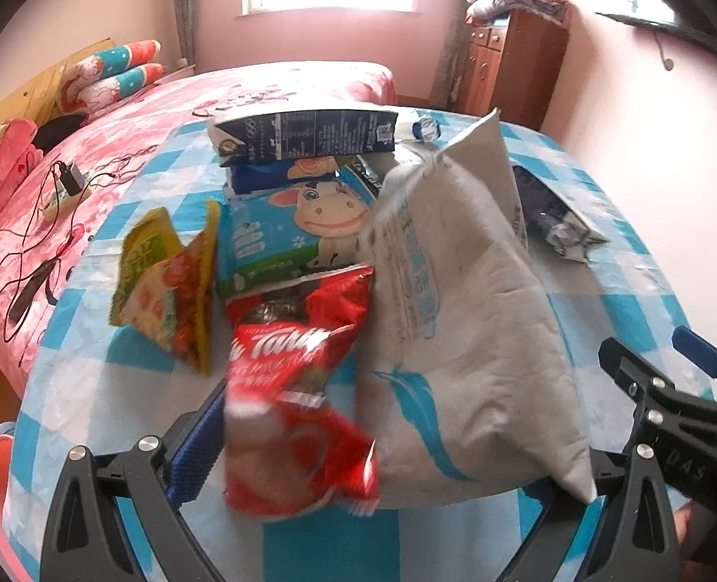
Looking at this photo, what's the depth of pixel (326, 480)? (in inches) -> 3.7in or so.
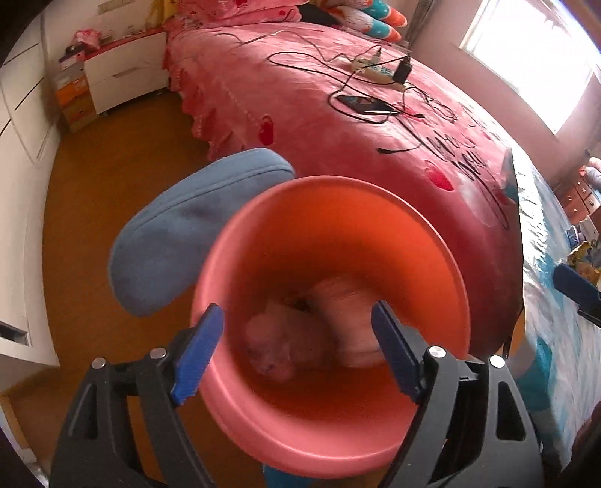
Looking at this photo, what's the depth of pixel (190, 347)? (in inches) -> 3.0in or so.
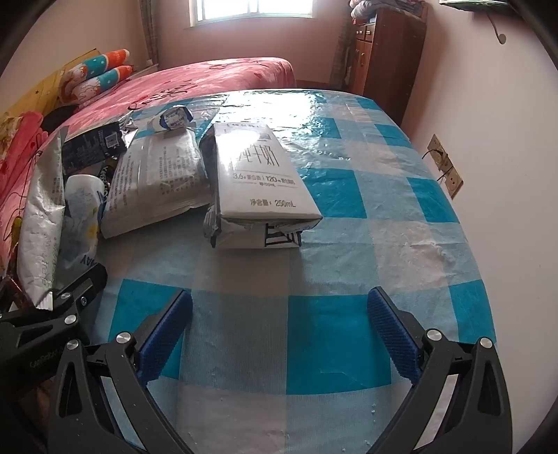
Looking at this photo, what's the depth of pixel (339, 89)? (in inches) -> 74.6in or so.
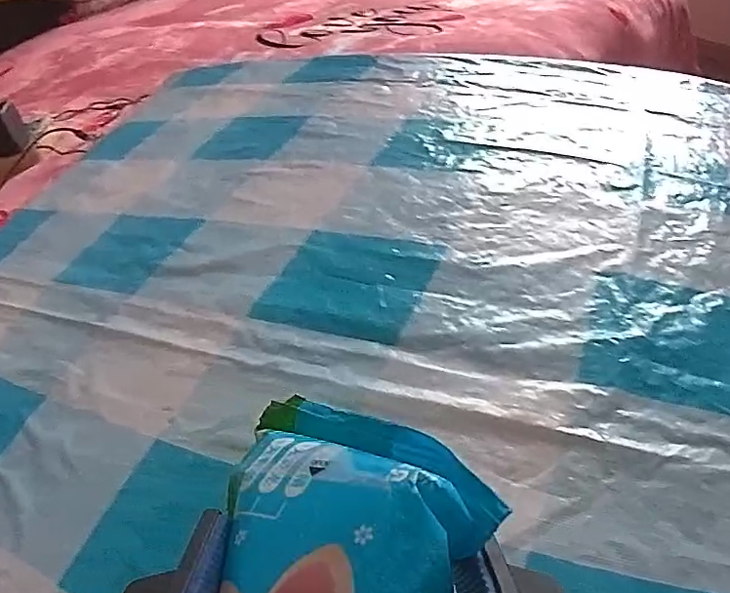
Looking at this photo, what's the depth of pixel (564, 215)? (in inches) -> 9.2in or so.
